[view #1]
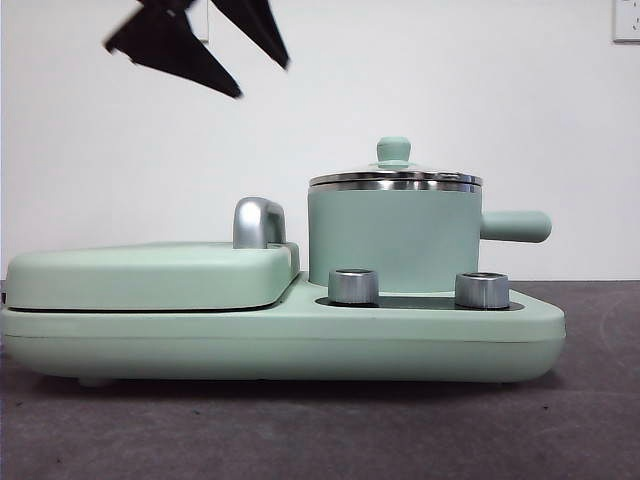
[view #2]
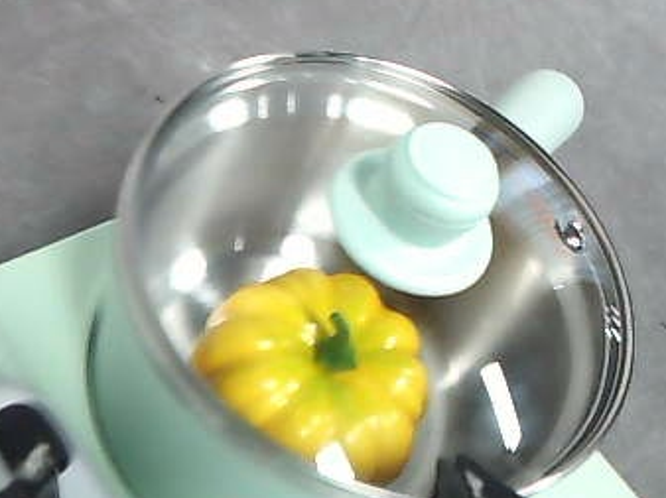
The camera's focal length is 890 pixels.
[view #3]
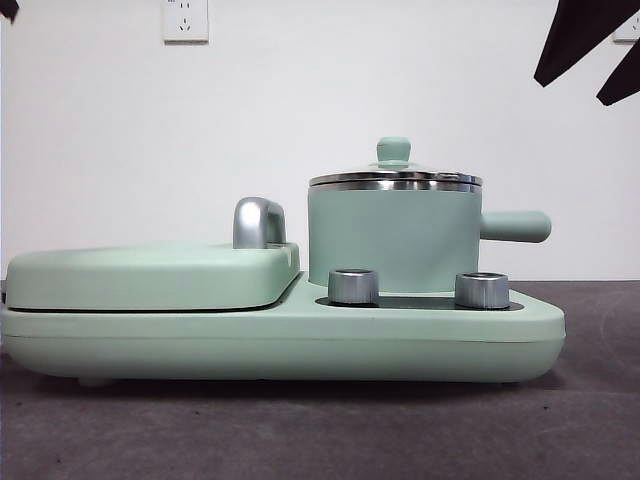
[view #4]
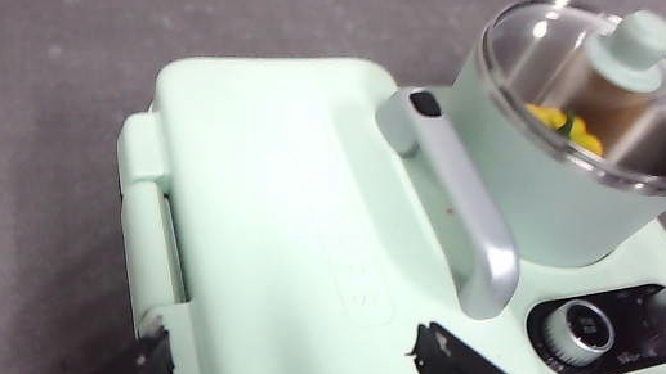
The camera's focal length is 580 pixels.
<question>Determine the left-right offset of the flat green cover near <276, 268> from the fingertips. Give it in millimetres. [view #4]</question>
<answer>11 millimeters to the left</answer>
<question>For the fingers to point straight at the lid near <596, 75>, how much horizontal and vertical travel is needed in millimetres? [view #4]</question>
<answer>174 millimeters to the right; 21 millimeters up</answer>
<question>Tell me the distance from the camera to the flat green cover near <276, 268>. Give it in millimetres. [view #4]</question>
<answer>292 millimeters</answer>
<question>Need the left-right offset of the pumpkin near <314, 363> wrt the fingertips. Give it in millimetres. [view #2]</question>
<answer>18 millimeters to the right</answer>
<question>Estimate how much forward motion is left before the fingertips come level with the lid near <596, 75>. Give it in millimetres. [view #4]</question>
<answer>243 millimeters</answer>
